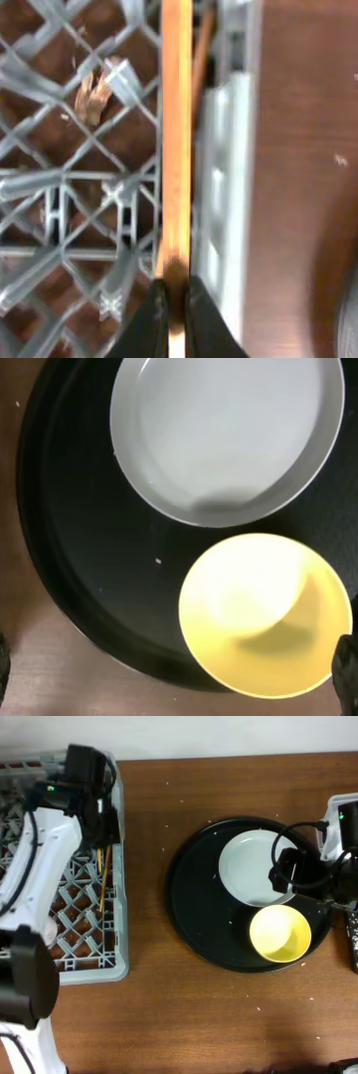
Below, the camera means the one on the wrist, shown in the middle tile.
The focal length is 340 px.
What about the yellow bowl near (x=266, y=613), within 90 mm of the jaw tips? No.
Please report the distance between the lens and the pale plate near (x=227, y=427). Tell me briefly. Approximately 285 mm.
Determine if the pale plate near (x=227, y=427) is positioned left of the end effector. No.
